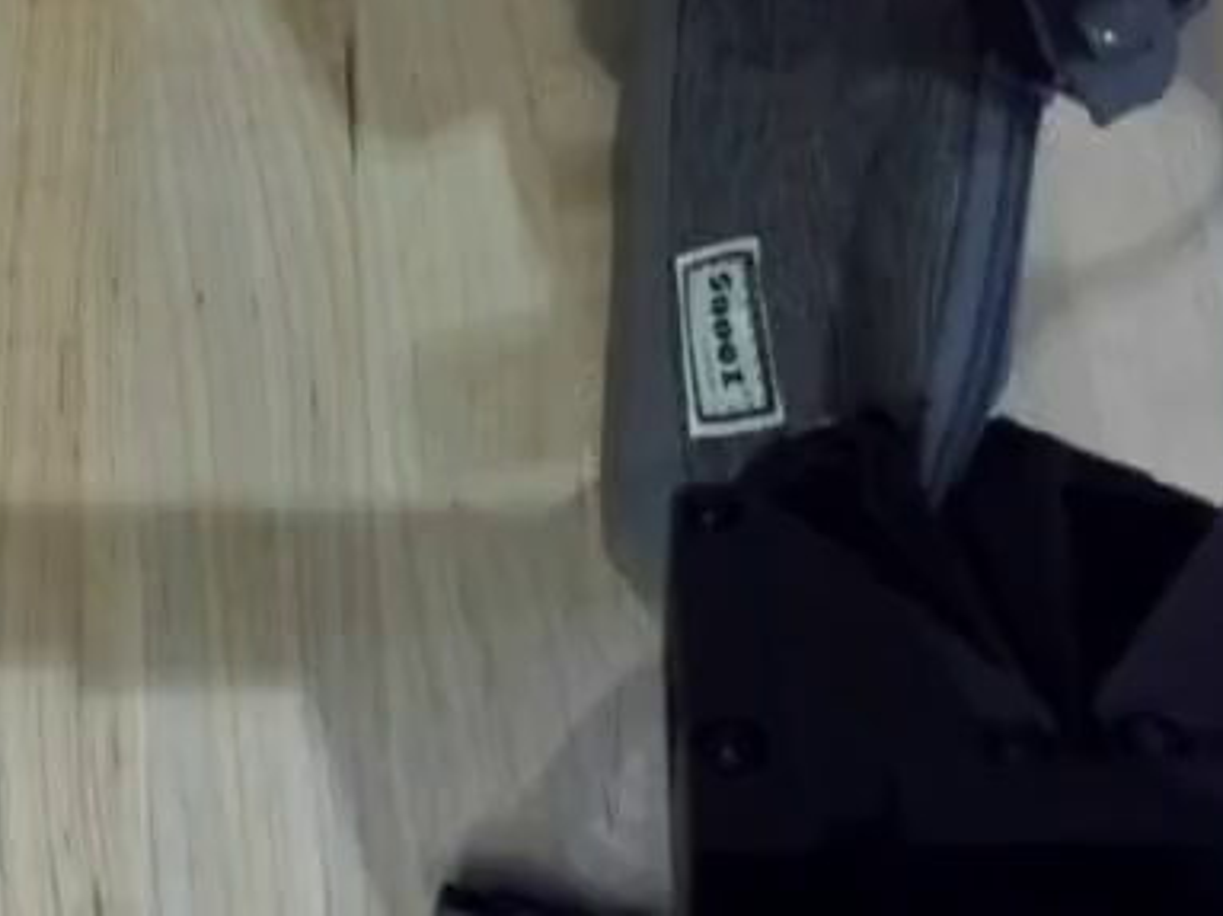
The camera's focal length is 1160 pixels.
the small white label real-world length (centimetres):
3.9
